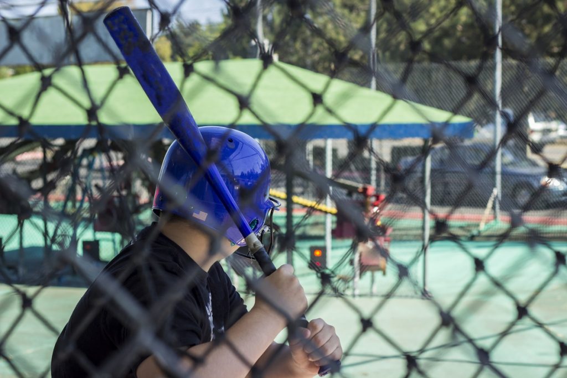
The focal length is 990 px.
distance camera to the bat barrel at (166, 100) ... 1.77m.
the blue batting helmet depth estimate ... 1.96m.
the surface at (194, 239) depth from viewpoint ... 2.09m.
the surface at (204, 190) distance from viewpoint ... 1.98m.
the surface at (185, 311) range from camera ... 1.93m.
